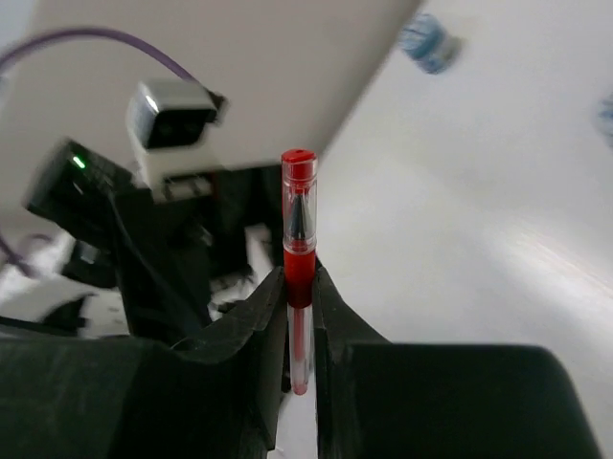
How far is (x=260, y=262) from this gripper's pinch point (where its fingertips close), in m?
0.158

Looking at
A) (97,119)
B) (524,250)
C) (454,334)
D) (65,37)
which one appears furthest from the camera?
(97,119)

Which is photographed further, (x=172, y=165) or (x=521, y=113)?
(x=521, y=113)

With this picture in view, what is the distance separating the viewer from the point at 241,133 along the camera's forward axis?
2.584 ft

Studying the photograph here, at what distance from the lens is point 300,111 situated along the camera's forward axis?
0.808 meters

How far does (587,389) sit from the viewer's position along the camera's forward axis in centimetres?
33.7

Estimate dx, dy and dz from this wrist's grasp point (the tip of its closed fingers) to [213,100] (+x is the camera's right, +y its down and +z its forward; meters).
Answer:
(-0.062, -0.103, 0.099)

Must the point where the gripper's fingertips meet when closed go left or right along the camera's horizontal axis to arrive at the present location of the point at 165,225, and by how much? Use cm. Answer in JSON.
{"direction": "left", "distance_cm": 9.5}

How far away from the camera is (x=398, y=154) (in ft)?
2.066

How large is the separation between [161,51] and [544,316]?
0.702 metres

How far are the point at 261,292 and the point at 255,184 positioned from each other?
18.8cm

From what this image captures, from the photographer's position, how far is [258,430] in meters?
0.078

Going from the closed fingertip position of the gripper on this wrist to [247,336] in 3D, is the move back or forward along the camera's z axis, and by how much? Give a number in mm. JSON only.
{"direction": "back", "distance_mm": 68}

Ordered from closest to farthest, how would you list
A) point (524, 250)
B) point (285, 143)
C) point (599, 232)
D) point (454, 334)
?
point (599, 232) < point (524, 250) < point (454, 334) < point (285, 143)

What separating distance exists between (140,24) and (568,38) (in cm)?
64.1

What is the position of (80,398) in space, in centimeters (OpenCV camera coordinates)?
(-2.0, 1.5, 3.1)

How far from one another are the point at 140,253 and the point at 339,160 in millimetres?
588

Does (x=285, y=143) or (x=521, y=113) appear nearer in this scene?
(x=521, y=113)

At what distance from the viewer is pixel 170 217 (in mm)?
254

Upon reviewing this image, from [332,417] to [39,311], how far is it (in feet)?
1.795

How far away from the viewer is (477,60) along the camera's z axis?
22.10 inches

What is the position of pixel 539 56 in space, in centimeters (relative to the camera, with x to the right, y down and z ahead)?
(29.2, -22.1, 48.3)

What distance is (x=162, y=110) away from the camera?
226mm

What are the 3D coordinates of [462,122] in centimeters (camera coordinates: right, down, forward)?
(21.5, -15.2, 54.7)

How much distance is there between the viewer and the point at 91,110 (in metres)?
0.651

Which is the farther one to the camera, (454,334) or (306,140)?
(306,140)

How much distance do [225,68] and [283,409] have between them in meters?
0.629
